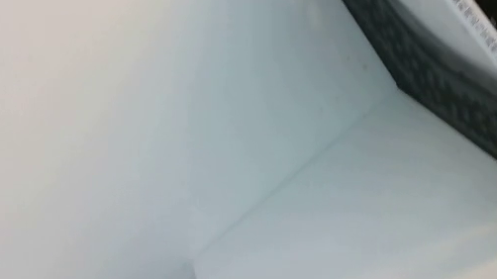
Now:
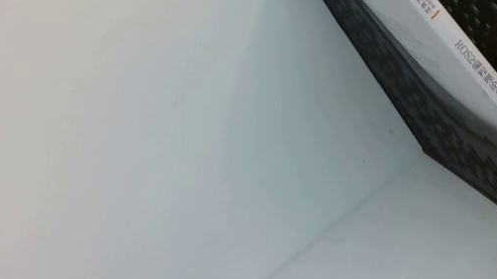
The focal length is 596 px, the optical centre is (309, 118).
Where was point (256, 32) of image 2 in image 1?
out of view
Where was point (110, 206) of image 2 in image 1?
[73, 146]
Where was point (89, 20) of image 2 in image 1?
out of view
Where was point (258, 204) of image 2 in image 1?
[229, 141]
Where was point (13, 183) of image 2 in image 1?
out of view
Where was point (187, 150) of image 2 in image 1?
[152, 88]
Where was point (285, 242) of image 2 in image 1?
[257, 179]
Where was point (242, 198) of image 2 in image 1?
[211, 136]
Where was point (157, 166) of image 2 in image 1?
[121, 105]
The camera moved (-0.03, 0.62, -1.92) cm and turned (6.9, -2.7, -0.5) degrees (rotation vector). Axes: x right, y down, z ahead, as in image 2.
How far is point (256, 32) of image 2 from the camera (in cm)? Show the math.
Match in image 1: out of view, so can't triangulate
Estimated depth ≈ 53.3 cm
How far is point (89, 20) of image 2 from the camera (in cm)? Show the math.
Match in image 1: out of view, so can't triangulate
Estimated depth ≈ 48.1 cm
